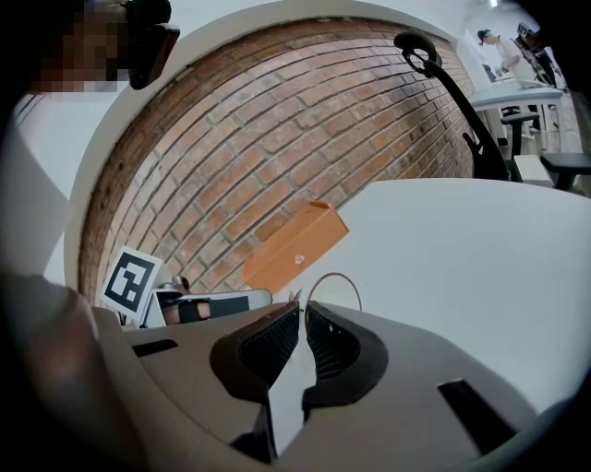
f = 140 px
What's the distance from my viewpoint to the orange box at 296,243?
28 centimeters.
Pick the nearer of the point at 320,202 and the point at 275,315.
The point at 275,315.
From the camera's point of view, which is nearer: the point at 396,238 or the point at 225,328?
The point at 225,328.
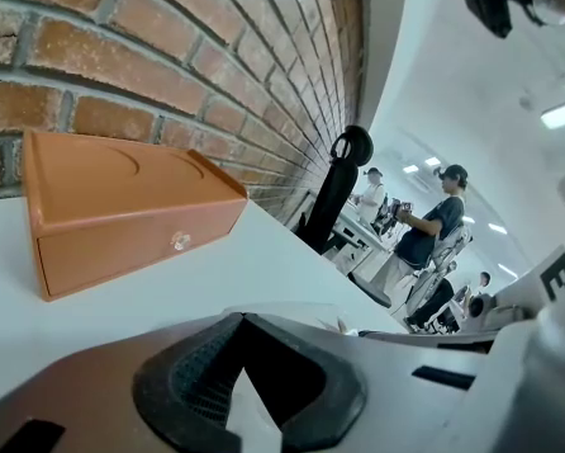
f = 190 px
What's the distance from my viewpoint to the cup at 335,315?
28 centimeters.
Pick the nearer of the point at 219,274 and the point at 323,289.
The point at 219,274.
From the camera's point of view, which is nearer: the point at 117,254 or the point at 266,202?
The point at 117,254.
